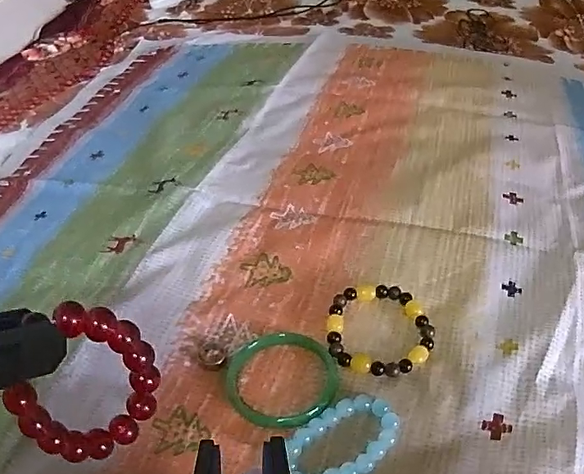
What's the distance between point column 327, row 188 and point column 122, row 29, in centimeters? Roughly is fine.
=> 73 cm
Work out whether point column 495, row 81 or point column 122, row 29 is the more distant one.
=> point column 122, row 29
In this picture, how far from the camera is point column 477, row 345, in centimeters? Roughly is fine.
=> 32 cm
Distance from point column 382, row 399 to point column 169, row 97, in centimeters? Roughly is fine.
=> 52 cm
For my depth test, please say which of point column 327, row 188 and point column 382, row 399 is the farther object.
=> point column 327, row 188
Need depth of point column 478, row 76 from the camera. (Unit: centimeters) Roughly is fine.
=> 64 cm
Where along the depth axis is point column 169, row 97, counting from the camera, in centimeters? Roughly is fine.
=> 67 cm
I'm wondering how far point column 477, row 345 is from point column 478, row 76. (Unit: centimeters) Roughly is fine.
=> 45 cm
